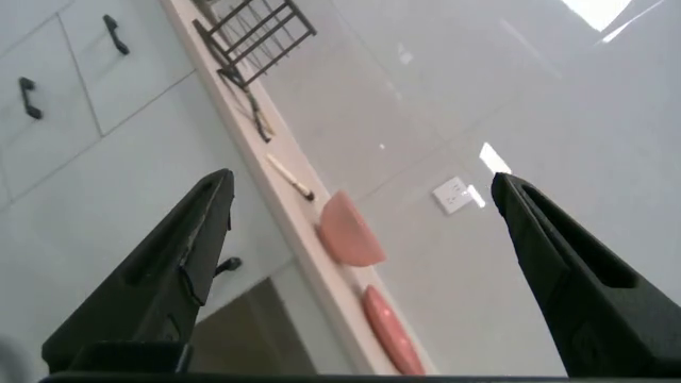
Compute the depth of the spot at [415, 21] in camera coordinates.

123.6 centimeters.

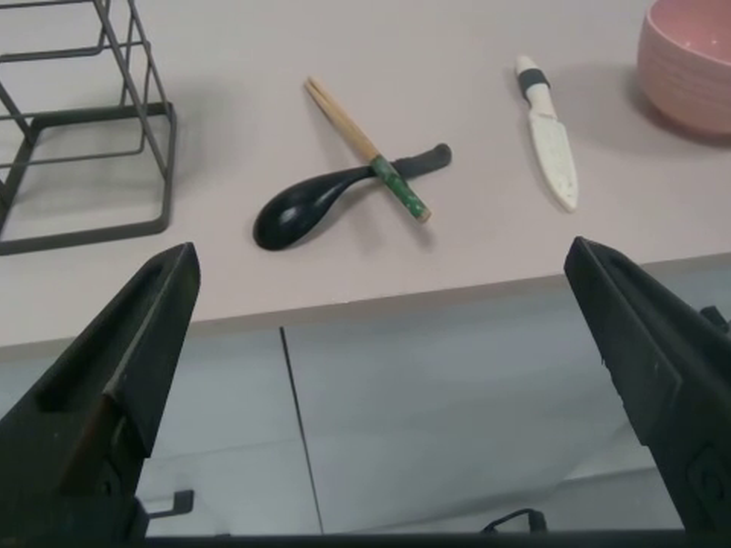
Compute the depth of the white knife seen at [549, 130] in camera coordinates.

41.7 centimeters.

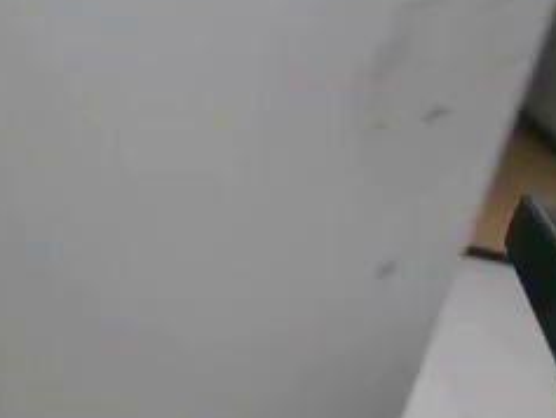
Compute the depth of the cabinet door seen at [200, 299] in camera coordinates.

52.5 centimeters.

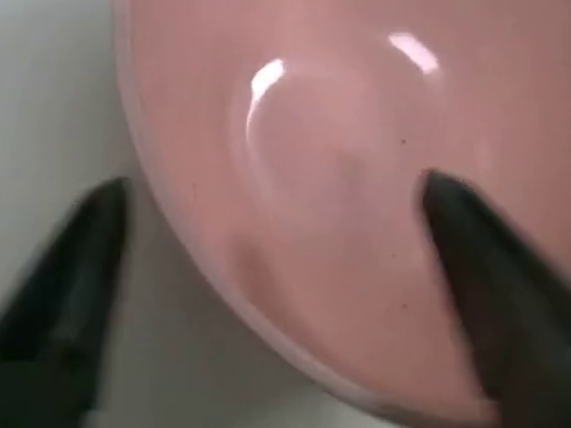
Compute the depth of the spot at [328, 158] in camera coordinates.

17.3 centimeters.

